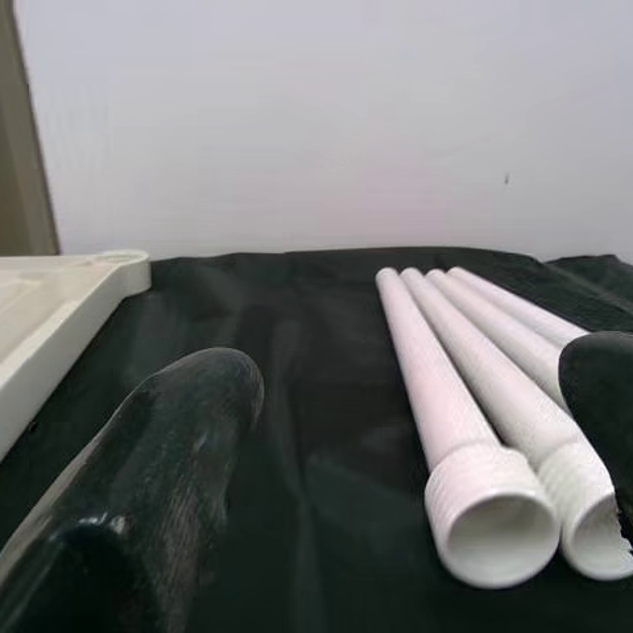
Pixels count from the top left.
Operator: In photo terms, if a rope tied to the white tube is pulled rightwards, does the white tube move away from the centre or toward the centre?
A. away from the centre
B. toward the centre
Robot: A. away from the centre
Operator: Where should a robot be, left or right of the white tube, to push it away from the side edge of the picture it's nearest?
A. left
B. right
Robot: B. right
